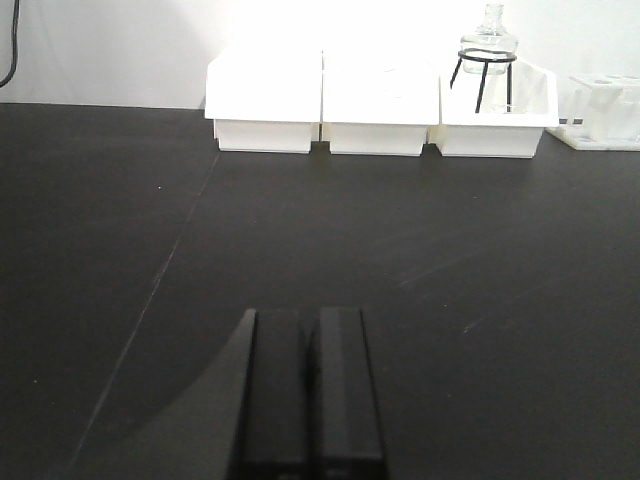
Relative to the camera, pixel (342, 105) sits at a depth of 65 cm.
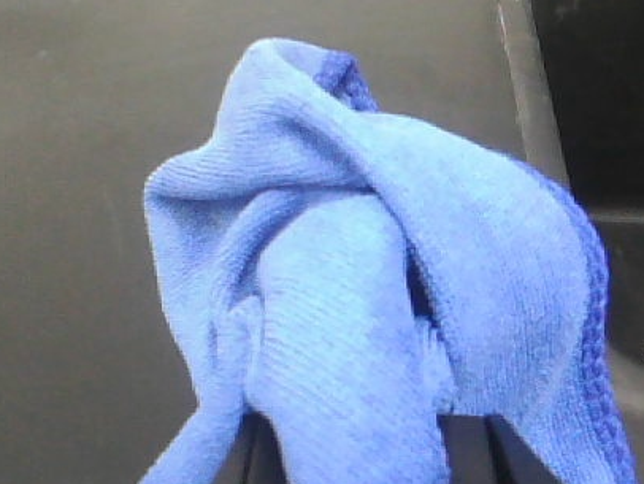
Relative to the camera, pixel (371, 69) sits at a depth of 60 cm.
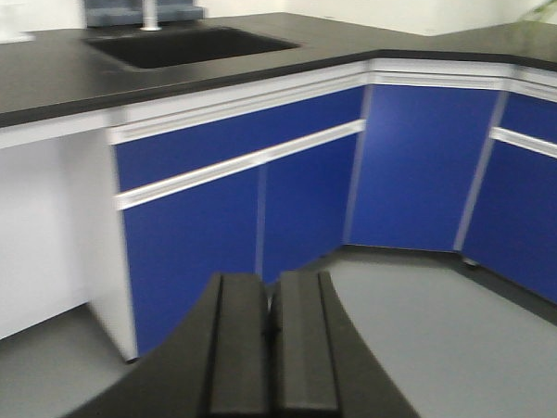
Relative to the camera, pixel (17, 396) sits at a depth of 113 cm.
